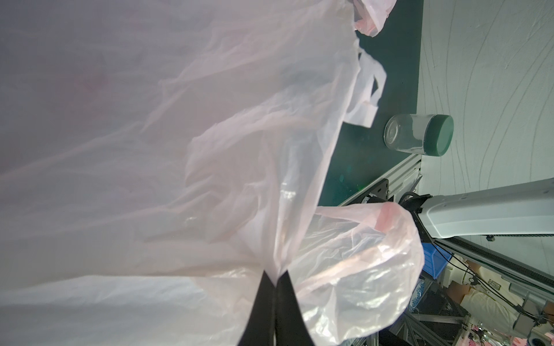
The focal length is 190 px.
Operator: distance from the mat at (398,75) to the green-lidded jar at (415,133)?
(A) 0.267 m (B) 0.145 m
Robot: (B) 0.145 m
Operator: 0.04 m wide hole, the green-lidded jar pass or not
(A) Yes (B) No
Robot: (B) No
